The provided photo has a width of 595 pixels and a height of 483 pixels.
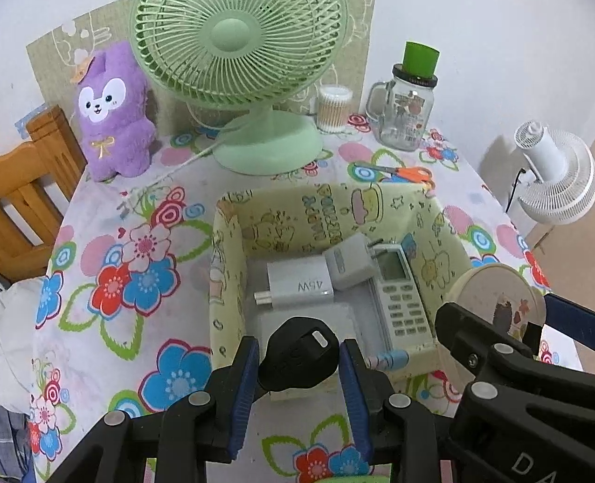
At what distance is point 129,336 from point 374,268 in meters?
0.258

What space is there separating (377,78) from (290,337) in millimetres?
543

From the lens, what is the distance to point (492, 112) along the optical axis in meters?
0.577

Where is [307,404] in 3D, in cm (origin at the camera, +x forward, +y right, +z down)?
(22.1, 0.9, 14.1)

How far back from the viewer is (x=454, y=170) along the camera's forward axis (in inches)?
17.29

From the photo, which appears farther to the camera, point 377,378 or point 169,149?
point 169,149

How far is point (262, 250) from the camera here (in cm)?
28.6

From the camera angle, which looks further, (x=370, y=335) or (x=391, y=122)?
(x=391, y=122)

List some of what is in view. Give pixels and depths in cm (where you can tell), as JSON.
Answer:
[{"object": "smaller white charger", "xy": [349, 262], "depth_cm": 26.4}, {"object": "purple plush", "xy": [111, 113], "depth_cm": 32.8}, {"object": "white remote", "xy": [400, 295], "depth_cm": 25.8}, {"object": "yellow cartoon storage box", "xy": [228, 267], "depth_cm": 20.8}, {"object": "glass mug jar", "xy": [410, 104]}, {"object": "cotton swab jar", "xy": [333, 106], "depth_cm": 44.0}]

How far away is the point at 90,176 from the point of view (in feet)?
1.354

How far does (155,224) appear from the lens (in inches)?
13.53

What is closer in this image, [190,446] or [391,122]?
[190,446]

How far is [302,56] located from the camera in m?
0.242

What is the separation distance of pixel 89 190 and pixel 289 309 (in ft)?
1.342

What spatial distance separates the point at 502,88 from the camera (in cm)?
51.6

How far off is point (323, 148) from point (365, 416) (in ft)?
1.414

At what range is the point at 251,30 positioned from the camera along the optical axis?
204 mm

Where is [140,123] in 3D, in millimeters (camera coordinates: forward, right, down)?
(368, -239, -188)
